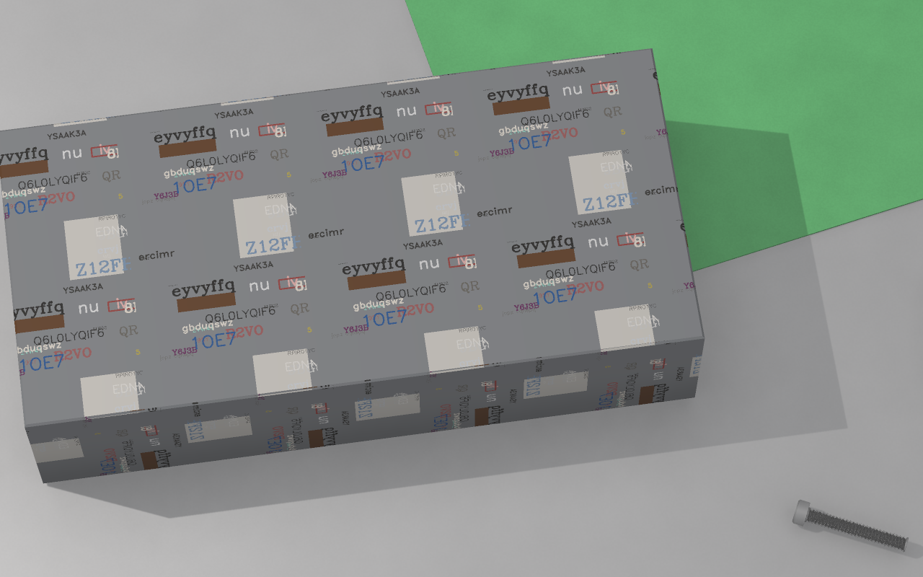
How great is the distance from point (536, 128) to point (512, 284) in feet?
0.210

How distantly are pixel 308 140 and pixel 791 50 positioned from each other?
0.687 feet

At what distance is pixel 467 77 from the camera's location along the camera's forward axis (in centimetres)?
131.0

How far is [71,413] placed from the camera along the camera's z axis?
1.257 m

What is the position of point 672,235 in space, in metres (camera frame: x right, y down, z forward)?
(0.078, -0.020, 1.284)

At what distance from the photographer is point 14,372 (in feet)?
4.365

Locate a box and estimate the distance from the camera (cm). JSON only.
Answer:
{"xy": [347, 265], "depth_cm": 128.0}

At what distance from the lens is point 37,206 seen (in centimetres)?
128.9

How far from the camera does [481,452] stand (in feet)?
4.322

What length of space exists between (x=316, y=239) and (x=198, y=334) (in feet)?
0.186

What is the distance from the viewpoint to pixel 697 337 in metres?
1.269

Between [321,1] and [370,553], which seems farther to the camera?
[321,1]

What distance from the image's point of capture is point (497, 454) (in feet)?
4.322

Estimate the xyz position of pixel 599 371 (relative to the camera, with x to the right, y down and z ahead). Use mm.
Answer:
(51, 31, 1285)

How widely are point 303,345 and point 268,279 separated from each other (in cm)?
2.9

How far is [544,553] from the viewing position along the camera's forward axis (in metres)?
1.302

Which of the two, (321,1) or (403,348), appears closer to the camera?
(403,348)

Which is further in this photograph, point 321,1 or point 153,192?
point 321,1
